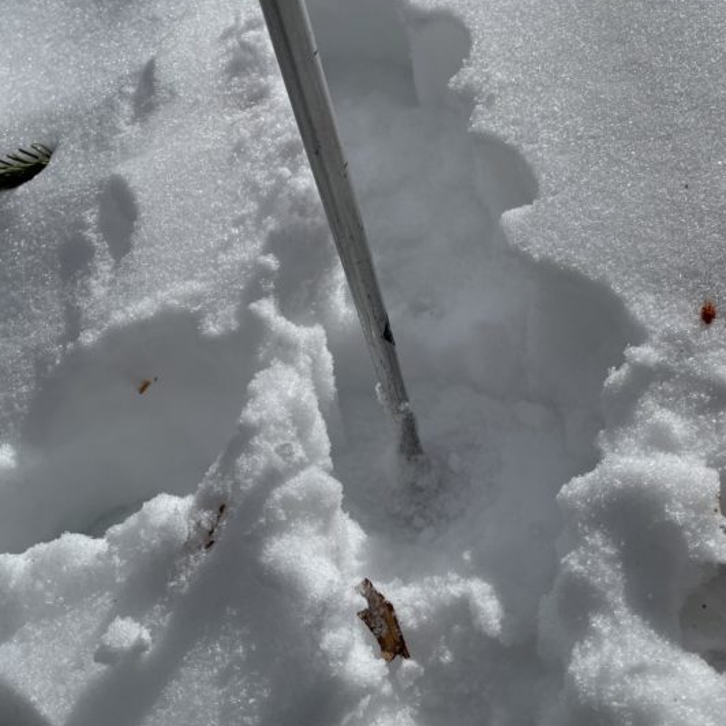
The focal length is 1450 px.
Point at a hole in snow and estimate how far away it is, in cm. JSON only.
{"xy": [451, 262], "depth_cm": 97.2}
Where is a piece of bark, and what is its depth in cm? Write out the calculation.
Location: (382, 622)
Edge pixels: (363, 580), (399, 657)
Span in the image = sqrt((399 - 363)^2 + (657 - 580)^2) = 85 px
True span ≈ 4.7 cm
Distance from the camera = focal length * true span / span in the image = 1450 * 4.7 / 85 = 80.2 cm
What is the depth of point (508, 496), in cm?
87.4
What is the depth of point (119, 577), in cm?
84.0
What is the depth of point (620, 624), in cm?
77.2
